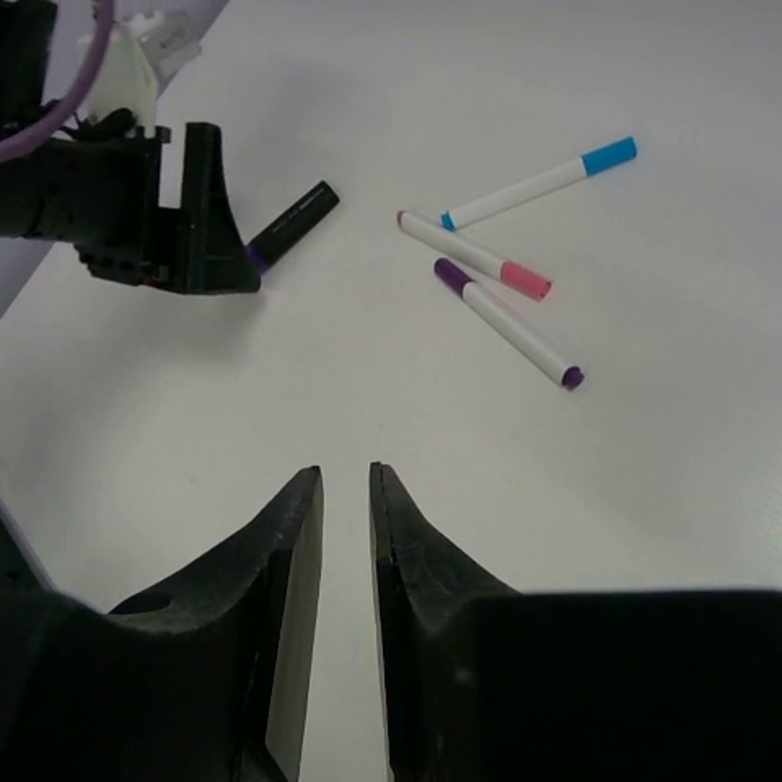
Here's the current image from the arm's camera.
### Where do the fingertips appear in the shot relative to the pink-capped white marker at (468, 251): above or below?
The fingertips appear below the pink-capped white marker at (468, 251) in the shot.

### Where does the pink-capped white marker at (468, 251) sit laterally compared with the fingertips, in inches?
About 2.7in to the right, I think.

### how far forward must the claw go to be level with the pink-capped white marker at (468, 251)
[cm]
24.4cm.

